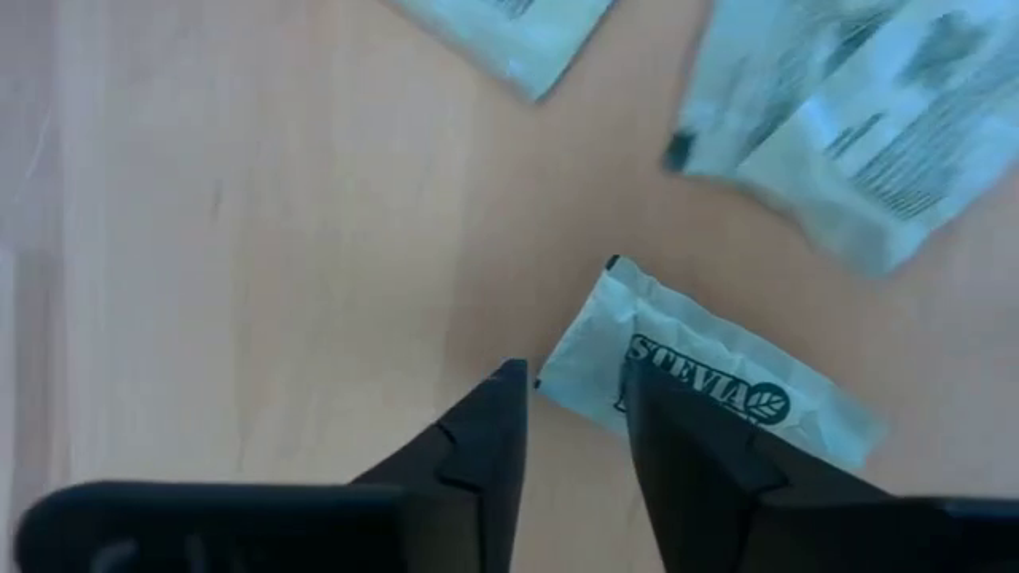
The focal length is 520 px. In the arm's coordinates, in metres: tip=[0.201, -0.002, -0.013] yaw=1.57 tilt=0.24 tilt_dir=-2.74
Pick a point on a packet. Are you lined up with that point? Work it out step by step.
Packet: pixel (639, 323)
Where the gripper would land: (561, 381)
Gap right in the picture ≈ 0.015 m
Gap up in the picture ≈ 0.013 m
Picture right, in the arm's axes = (cos(yaw), sin(yaw)) = (cos(1.57), sin(1.57)) = (0.001, 1.000)
Picture up, in the arm's axes = (-sin(yaw), cos(yaw)) = (-1.000, 0.001)
Move = gap right × picture right + gap up × picture up = 0.015 × (0.001, 1.000) + 0.013 × (-1.000, 0.001) = (-0.013, 0.015) m
New position = tip + move = (0.201, -0.002) + (-0.013, 0.015) = (0.188, 0.013) m
Length of the move = √((-0.013)² + 0.015²) = 0.01985 m
Lined up (within 0.02 m)? 0.01985 < 0.02, so yes
